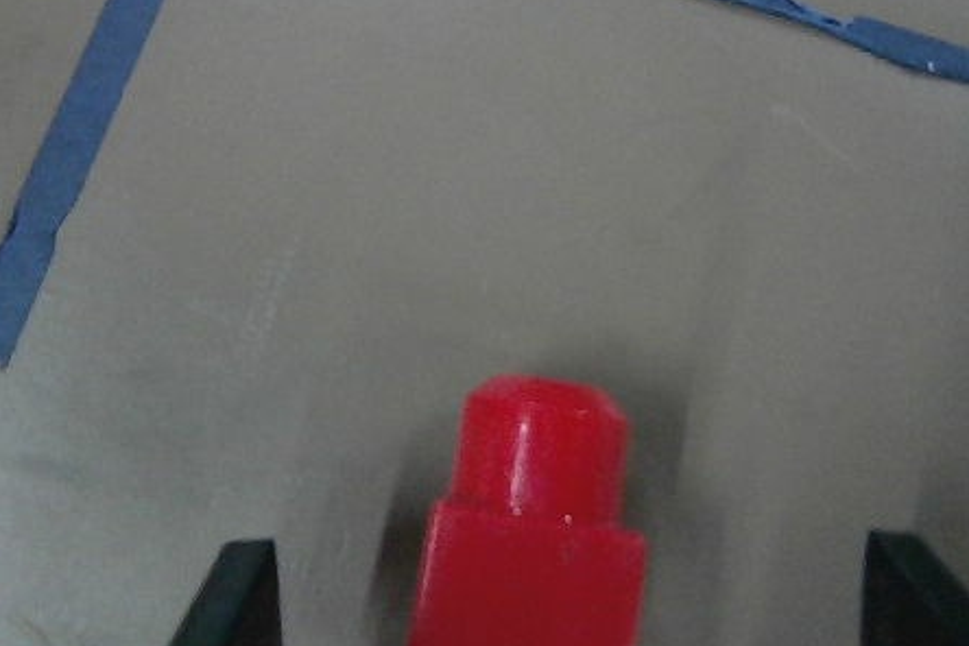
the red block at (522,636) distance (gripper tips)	2.4 centimeters
